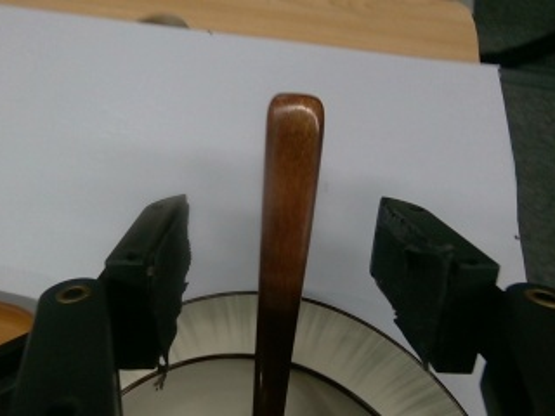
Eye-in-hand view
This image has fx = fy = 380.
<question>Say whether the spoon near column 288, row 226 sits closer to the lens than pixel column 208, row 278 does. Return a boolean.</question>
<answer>True</answer>
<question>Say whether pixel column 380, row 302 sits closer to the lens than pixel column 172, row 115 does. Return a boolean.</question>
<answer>True</answer>
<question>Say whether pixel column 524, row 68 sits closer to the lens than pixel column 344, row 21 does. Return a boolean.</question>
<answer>False</answer>
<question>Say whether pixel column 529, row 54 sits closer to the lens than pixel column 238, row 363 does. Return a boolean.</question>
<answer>False</answer>
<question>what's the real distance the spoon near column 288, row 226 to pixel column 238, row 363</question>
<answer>6.1 cm.</answer>
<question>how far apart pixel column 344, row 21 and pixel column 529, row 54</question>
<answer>111.6 cm.</answer>
